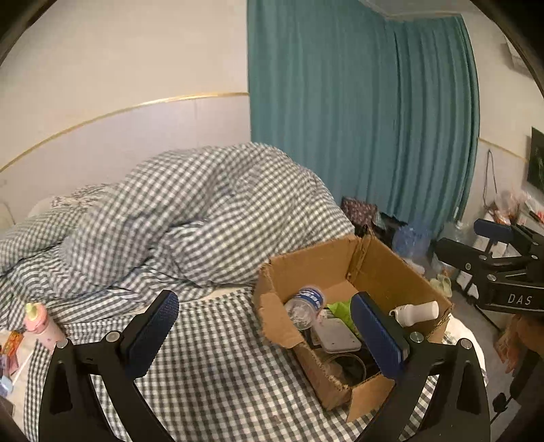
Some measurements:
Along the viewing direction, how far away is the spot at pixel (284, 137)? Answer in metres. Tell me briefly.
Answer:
From where the picture was taken, the spot at pixel (284, 137) is about 1.389m away.
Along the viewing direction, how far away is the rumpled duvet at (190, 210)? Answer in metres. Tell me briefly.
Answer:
From where the picture was taken, the rumpled duvet at (190, 210) is about 0.444m away.
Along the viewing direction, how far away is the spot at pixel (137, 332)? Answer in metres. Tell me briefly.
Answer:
From where the picture was taken, the spot at pixel (137, 332) is about 0.071m away.
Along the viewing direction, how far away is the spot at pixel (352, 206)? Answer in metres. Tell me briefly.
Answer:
From where the picture was taken, the spot at pixel (352, 206) is about 1.874m away.
